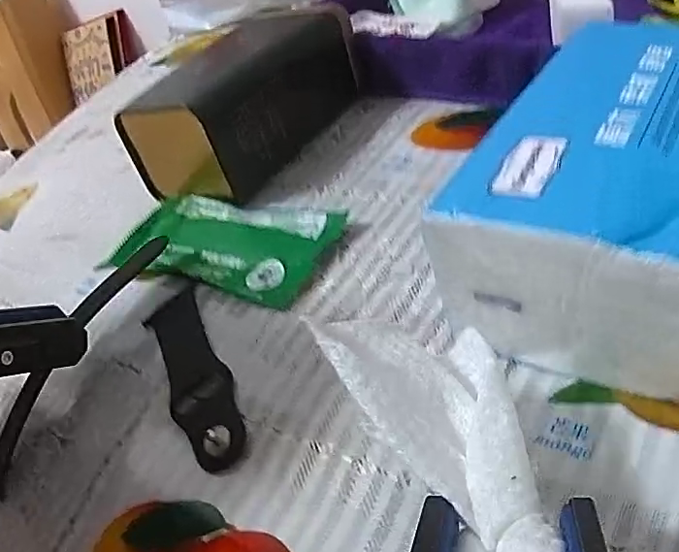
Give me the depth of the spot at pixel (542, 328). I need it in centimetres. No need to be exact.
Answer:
16 cm
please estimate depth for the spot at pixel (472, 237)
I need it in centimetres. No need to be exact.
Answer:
15 cm
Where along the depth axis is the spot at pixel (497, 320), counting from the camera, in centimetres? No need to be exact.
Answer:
17 cm
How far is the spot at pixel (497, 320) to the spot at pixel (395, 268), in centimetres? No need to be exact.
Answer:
7 cm
